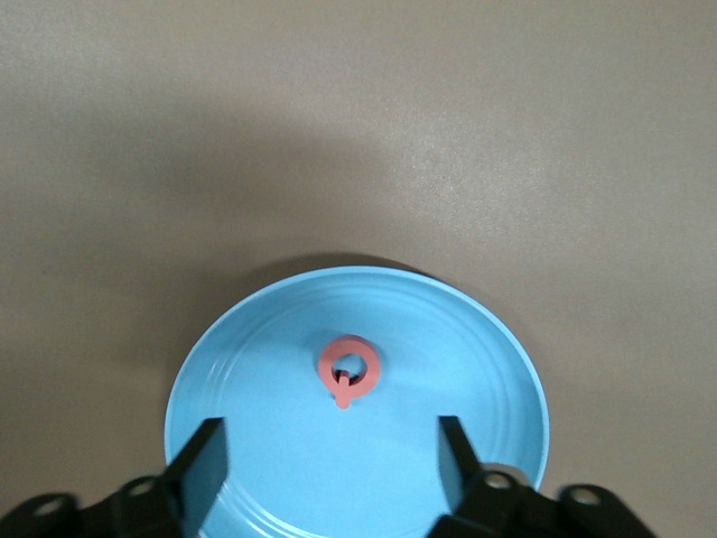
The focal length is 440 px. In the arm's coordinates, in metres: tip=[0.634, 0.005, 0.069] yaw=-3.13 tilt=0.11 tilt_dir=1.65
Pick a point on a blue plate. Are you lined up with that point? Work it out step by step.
Blue plate: at (317, 470)
Going straight down, the gripper lands at: (337, 363)
Error right in the picture ≈ -0.013 m
Error up in the picture ≈ -0.066 m
Picture right, in the arm's axes = (cos(yaw), sin(yaw)) = (cos(-3.13), sin(-3.13)) = (-1.000, -0.012)
Picture up, in the arm's axes = (-sin(yaw), cos(yaw)) = (0.012, -1.000)
Move = error right × picture right + error up × picture up = -0.013 × (-1.000, -0.012) + (-0.066) × (0.012, -1.000) = (0.012, 0.066) m
Goal = tip + move = (0.634, 0.005) + (0.012, 0.066) = (0.646, 0.071) m
Length of the move = √(0.012² + 0.066²) = 0.067 m
Lined up (within 0.02 m)? 0.067 ≥ 0.02, so no
